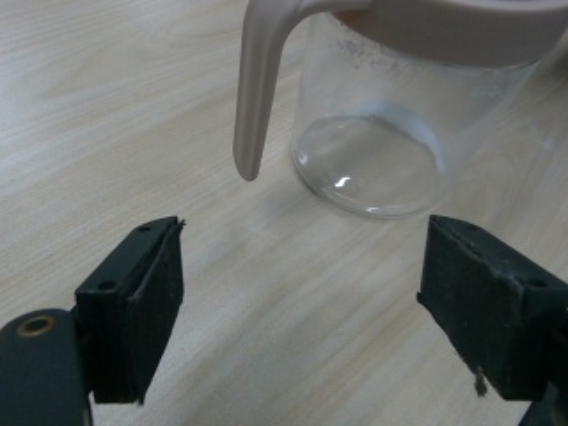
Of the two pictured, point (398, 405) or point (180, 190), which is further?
point (180, 190)

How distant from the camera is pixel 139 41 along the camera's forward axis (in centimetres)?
23.4

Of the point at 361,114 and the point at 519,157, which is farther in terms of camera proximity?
the point at 519,157

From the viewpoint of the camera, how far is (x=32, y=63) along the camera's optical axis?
211 mm

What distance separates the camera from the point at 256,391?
0.123 metres

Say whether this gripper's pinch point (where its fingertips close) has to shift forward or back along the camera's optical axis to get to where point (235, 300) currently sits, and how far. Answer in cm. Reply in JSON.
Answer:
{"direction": "forward", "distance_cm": 2.7}

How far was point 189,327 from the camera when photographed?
0.435ft

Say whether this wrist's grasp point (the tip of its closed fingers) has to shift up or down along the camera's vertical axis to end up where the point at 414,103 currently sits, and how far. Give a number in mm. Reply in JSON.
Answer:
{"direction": "up", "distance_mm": 42}

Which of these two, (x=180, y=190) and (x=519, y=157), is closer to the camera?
(x=180, y=190)

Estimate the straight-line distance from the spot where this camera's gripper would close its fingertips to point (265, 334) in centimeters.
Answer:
4.3

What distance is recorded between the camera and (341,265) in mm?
154

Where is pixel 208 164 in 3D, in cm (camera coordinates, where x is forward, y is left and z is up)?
(17.9, 3.5, 2.3)

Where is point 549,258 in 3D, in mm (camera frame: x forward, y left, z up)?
(167, -114, -19)

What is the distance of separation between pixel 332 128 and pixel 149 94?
0.372 feet

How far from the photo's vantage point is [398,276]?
0.154 metres

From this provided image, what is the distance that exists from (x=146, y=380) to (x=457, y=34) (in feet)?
0.359

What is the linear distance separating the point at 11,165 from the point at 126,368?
144mm

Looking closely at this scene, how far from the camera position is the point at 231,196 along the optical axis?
16.9cm

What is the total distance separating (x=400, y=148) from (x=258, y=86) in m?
0.057

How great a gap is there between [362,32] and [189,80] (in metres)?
0.132

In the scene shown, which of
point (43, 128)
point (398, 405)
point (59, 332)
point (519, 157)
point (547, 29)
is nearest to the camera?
point (59, 332)

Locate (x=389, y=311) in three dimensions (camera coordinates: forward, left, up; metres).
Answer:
(0.145, -0.039, -0.037)

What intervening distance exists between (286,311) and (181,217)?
0.059 metres

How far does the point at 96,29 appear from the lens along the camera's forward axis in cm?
23.7

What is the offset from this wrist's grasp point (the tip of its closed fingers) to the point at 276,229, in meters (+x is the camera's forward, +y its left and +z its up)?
(0.047, 0.010, 0.001)

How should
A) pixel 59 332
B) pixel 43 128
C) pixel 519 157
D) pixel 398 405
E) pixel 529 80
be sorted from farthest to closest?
pixel 529 80 > pixel 519 157 > pixel 43 128 > pixel 398 405 > pixel 59 332

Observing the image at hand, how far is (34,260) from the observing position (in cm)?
14.1
